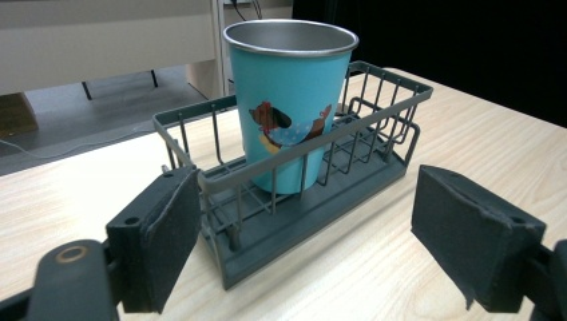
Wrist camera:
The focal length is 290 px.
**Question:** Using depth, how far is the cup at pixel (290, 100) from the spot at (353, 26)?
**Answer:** Roughly 1.34 m.

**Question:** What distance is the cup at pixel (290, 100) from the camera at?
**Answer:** Roughly 0.17 m.

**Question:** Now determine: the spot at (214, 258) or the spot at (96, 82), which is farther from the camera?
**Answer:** The spot at (96, 82).

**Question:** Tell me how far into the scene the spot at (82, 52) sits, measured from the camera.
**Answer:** Roughly 1.22 m.

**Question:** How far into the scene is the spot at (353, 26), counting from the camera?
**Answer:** Roughly 1.34 m.

